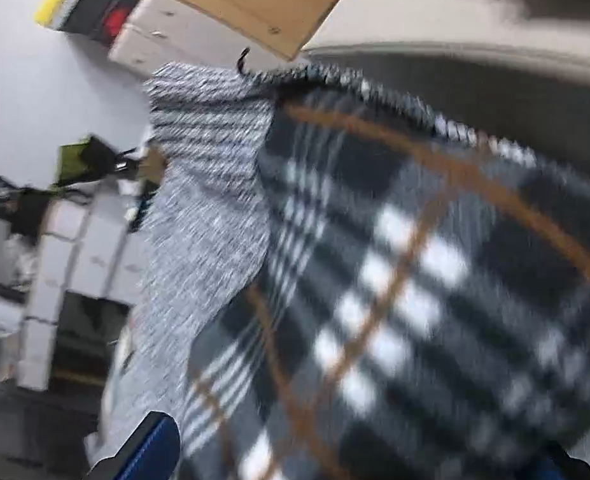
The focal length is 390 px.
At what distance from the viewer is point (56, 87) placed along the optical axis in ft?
4.801

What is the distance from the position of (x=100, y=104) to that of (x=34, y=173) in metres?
0.450

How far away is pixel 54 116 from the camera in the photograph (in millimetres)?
1517

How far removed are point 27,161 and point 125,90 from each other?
1.875 feet

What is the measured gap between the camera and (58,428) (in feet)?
5.336

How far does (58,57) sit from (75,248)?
2.879ft

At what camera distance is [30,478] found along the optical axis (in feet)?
5.784

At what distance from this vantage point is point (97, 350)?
1973 mm

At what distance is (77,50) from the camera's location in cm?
143.0

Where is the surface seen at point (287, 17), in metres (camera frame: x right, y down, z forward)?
(-0.064, -1.078, 1.695)

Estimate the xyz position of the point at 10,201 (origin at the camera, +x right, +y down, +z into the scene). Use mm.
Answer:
(-1108, -196, 1240)

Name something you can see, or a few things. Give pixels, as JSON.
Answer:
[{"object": "plaid garment", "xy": [396, 343]}]

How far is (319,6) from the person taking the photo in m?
1.704

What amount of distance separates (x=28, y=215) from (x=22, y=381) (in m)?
0.781

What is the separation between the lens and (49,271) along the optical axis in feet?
4.486
